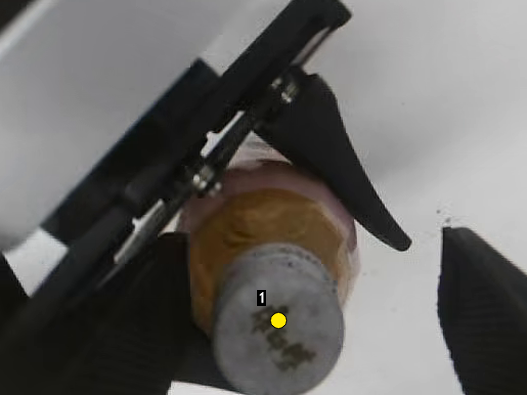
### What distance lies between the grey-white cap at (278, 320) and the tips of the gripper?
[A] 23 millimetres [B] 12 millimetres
[A]

